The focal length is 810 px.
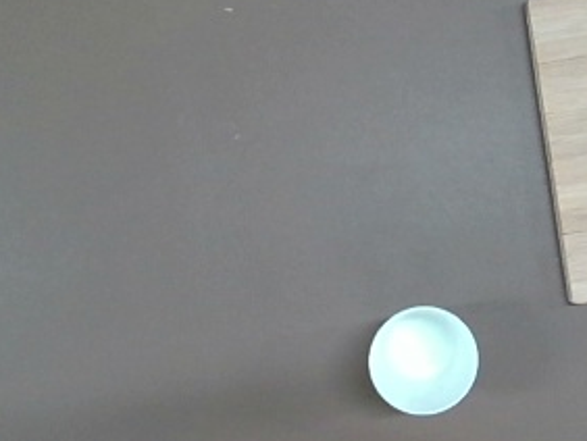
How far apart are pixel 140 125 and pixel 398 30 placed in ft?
0.706

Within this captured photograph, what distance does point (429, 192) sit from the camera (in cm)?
63.1

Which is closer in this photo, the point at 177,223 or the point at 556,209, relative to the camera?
the point at 556,209

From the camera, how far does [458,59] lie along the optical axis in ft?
2.070

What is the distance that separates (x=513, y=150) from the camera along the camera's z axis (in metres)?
0.623

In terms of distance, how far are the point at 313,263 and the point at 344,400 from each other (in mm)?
112

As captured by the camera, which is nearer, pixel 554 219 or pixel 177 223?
pixel 554 219

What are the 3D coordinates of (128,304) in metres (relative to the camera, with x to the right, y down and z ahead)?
(-0.130, 0.068, 0.661)

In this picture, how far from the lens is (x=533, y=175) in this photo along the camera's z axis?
62.0cm

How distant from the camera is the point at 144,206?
0.661 meters

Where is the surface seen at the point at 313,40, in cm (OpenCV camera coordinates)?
(1.7, -13.9, 64.7)

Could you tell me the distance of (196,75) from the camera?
0.659m

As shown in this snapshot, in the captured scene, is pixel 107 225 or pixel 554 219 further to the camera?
pixel 107 225

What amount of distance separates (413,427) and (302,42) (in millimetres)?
315

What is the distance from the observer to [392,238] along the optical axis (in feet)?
2.079

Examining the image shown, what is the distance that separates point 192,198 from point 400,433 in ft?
0.818

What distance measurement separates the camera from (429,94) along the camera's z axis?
2.078 ft

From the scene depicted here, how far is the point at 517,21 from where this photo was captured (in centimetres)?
62.6

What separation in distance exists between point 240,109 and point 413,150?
13.9 cm

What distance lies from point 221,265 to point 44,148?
0.167 m

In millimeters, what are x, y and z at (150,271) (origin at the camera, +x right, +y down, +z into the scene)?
(-112, 42, 659)
